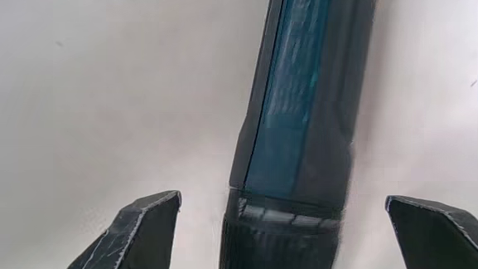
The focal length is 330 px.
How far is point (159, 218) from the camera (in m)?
0.089
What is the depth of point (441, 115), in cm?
11.7
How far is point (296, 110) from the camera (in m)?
0.086
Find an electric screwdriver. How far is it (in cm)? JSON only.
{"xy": [290, 176], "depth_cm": 8.5}
